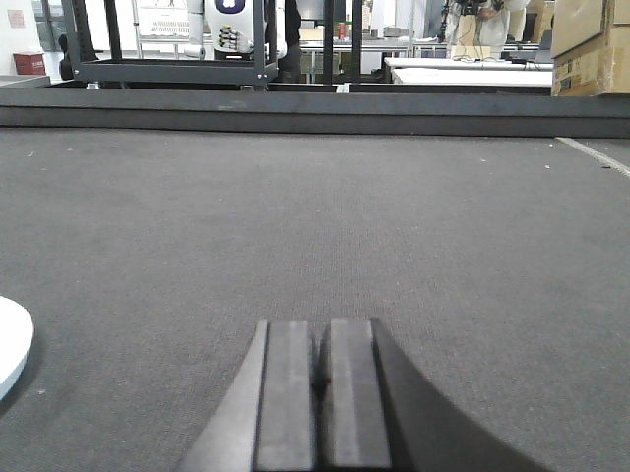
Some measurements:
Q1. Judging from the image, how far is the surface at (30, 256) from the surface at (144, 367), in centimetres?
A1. 23.7cm.

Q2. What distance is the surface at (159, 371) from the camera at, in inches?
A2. 13.0in.

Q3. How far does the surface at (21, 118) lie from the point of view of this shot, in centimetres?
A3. 102.6cm.

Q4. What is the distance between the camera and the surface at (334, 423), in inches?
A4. 3.2in.

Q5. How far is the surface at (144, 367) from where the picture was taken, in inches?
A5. 13.2in.

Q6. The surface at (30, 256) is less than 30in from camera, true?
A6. Yes.

